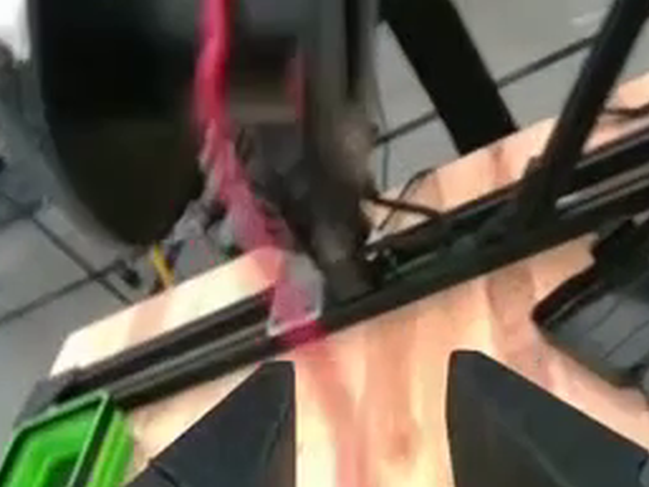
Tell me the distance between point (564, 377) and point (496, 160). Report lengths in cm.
My estimate is 27.9 cm.
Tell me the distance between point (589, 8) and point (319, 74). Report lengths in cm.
My estimate is 273.2 cm.
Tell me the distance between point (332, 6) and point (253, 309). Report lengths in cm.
My estimate is 61.3 cm.
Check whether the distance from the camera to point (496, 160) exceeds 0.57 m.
yes
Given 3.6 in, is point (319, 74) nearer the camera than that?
no
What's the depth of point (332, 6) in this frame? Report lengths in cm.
About 12.1 cm.
